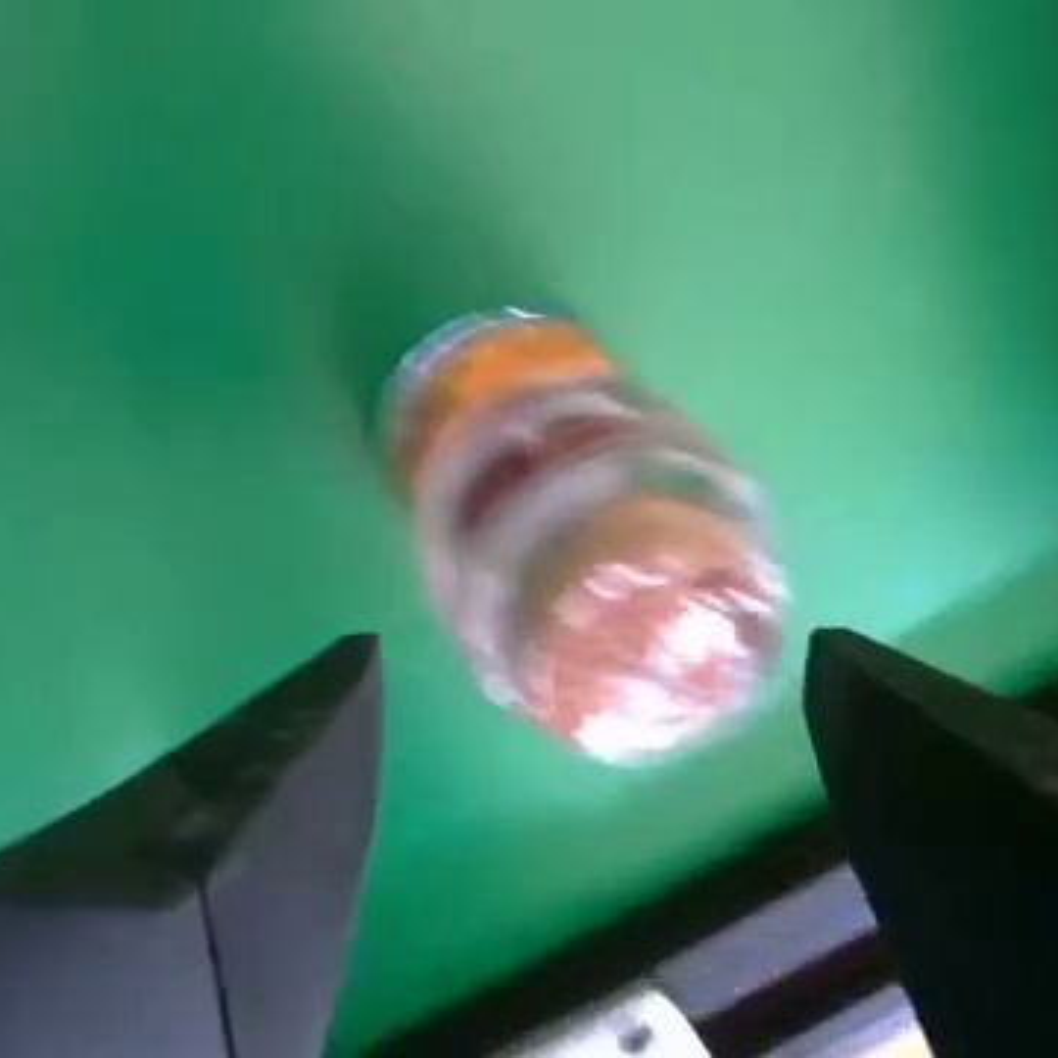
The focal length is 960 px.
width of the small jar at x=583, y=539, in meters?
0.039 meters wide.

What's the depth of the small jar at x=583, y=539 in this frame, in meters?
Around 0.105 meters.

